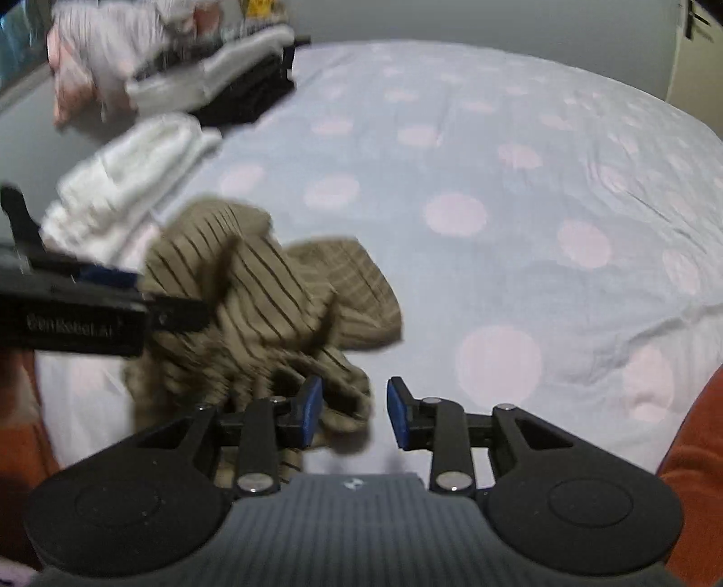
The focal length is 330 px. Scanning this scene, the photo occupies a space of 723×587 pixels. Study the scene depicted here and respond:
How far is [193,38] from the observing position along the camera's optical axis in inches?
16.27

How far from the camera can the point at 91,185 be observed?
0.413 meters

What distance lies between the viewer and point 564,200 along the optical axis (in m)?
0.347

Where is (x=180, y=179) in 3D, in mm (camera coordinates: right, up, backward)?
(-286, 195, -467)

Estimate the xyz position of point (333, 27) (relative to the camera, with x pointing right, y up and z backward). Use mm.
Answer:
(-146, 1698, -1587)

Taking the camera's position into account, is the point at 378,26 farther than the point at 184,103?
Yes

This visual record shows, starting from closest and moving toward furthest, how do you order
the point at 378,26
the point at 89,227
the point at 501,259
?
the point at 501,259 → the point at 89,227 → the point at 378,26

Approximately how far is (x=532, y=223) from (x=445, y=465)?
338mm

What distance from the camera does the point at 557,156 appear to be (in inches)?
15.90

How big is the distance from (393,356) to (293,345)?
0.082 m

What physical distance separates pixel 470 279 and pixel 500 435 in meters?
0.233

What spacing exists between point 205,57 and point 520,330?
0.638 meters

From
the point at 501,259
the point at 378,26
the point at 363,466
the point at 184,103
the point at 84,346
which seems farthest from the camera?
the point at 378,26

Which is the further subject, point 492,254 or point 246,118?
point 246,118

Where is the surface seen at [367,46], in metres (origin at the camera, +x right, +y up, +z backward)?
(0.034, 0.877, -0.921)

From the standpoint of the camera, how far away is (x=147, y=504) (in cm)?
4.3

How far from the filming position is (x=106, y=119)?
970mm

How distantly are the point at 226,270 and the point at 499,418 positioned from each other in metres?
0.199

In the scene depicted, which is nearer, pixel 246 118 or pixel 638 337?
pixel 638 337

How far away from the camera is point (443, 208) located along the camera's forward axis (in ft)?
1.168

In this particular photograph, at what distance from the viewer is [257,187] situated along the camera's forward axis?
0.430 meters

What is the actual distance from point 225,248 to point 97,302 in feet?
0.412

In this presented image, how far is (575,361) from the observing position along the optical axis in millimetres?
230
